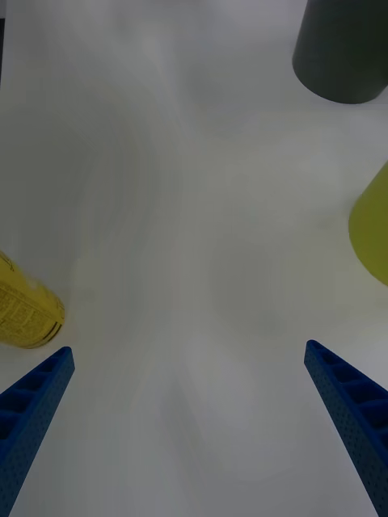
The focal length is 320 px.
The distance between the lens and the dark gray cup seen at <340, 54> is 17 inches.
